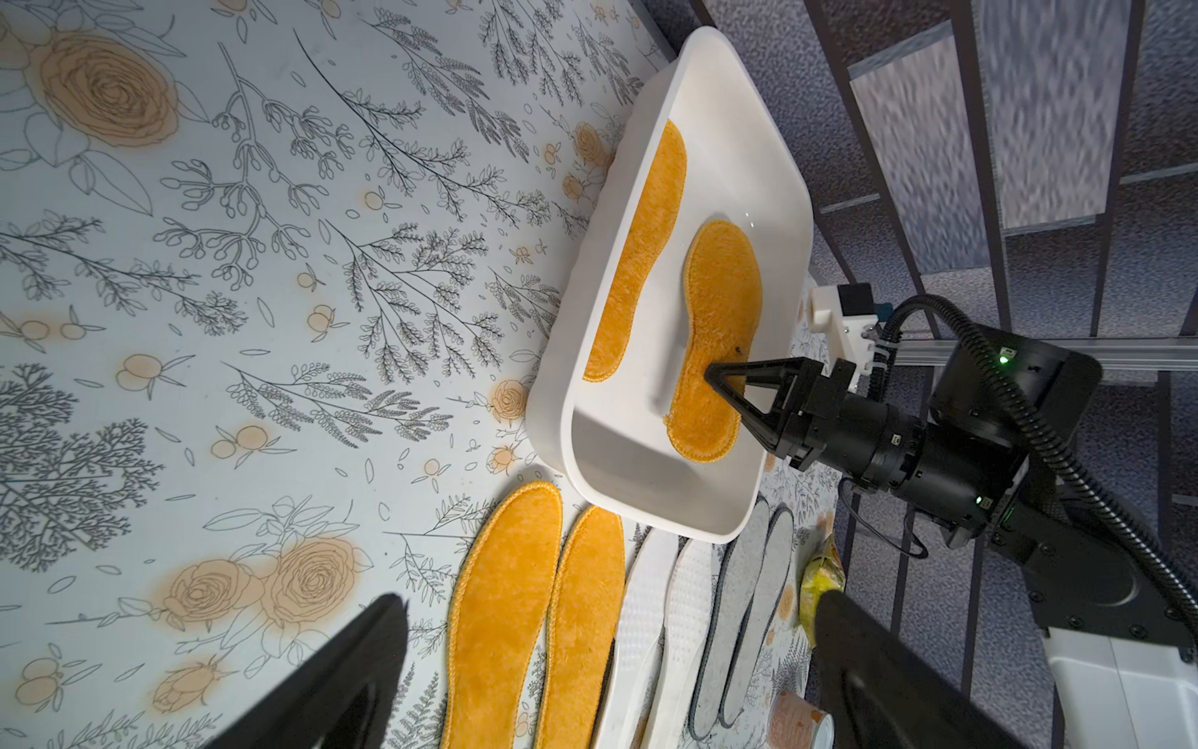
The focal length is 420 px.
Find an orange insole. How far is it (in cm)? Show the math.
Position in the image: (721, 276)
Endpoints: (701, 461), (731, 223)
Apparent span = √((731 - 701)² + (461 - 223)²) = 240 px
Actual span ≈ 23.3 cm
Distance = focal length · actual span / apparent span = 420 · 23.3 / 240 = 40.8 cm
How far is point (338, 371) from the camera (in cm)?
22.6
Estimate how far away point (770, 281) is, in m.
0.459
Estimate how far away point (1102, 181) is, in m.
0.425
